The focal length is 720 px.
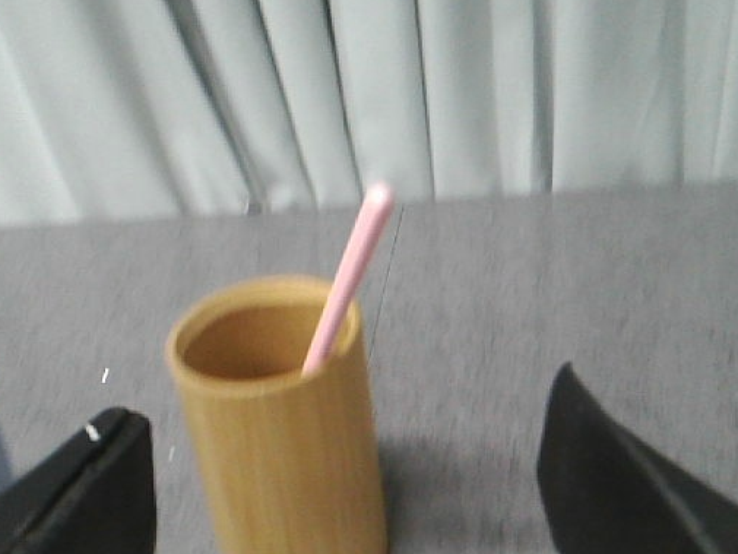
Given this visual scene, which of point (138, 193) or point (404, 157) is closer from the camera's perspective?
point (404, 157)

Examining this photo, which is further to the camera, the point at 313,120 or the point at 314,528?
the point at 313,120

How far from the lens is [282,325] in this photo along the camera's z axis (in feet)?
1.107

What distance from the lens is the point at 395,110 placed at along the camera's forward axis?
65.8 centimetres

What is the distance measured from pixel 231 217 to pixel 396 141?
0.187 metres

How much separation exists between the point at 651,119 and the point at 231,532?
1.703 ft

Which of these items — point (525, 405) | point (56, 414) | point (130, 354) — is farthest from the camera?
point (130, 354)

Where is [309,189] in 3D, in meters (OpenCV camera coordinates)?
(-0.060, -0.088, 0.715)

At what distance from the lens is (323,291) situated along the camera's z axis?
32.8 cm

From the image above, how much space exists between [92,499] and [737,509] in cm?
7.5

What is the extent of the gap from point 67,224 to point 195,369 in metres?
0.536

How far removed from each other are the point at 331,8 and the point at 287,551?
0.479 meters

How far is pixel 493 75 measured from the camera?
649mm

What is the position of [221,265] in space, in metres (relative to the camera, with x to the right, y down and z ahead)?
(-0.133, -0.010, 0.640)

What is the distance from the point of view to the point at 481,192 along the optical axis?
0.697m

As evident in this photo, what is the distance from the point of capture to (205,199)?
2.422ft

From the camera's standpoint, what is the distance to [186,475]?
1.368ft

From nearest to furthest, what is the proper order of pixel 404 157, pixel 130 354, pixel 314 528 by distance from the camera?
pixel 314 528 → pixel 130 354 → pixel 404 157

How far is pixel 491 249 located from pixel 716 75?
0.240m

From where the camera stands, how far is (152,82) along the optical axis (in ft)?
2.214

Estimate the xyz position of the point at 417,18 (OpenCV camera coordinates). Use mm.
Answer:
(41, -223, 620)

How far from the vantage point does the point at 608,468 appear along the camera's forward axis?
92 millimetres

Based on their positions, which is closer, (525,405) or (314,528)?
(314,528)
